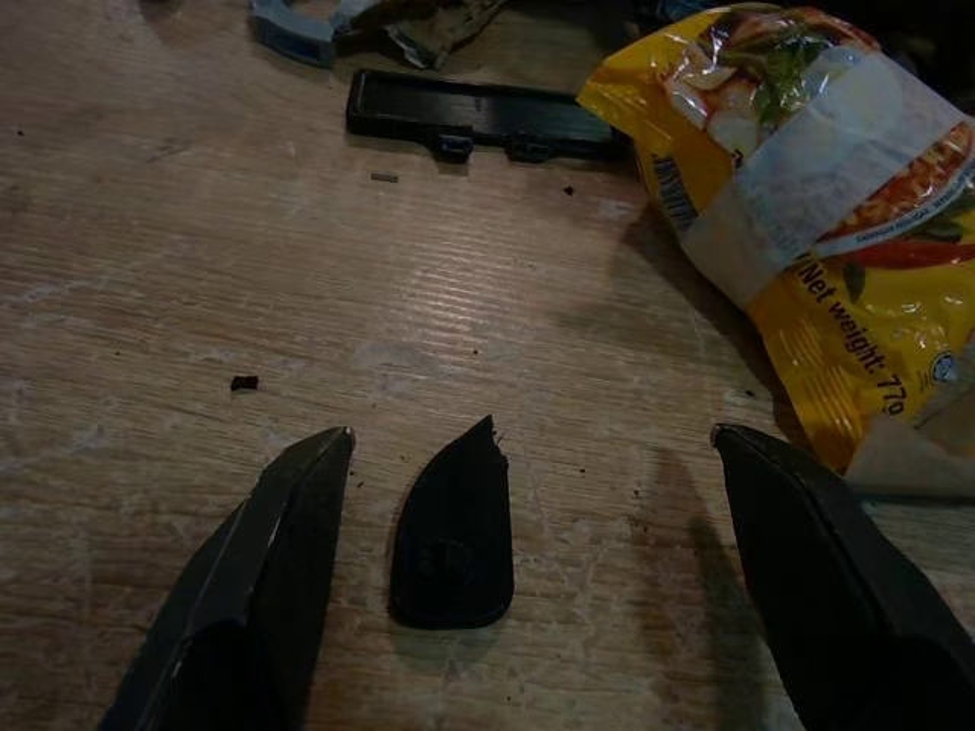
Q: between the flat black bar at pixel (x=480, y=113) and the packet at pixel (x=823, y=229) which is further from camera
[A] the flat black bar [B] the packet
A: A
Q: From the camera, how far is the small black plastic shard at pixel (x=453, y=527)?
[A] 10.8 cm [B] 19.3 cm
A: A
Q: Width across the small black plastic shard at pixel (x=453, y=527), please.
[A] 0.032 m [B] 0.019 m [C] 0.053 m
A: B
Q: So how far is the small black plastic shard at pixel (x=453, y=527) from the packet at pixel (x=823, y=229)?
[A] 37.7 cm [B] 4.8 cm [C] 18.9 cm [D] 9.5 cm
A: D
